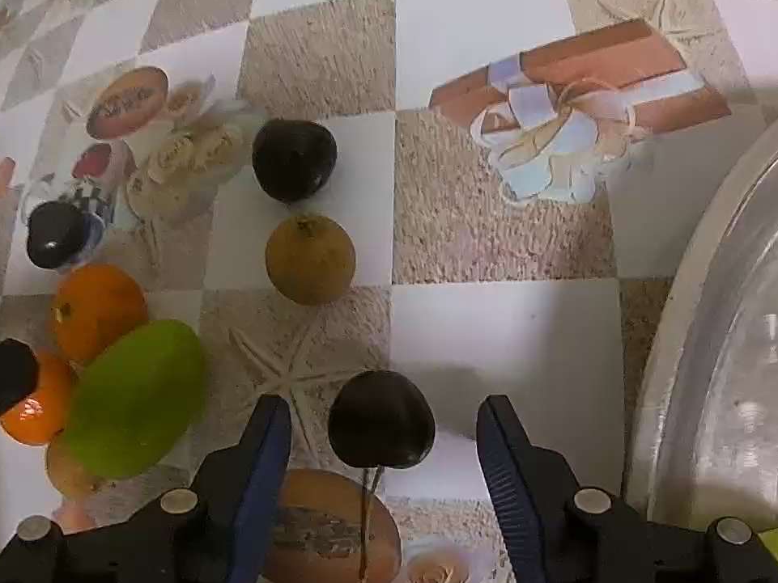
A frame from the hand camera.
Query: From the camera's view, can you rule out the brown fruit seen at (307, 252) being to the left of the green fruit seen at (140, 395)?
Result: Yes
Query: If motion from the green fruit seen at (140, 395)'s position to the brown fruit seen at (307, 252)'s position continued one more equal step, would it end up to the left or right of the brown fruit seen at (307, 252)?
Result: Right
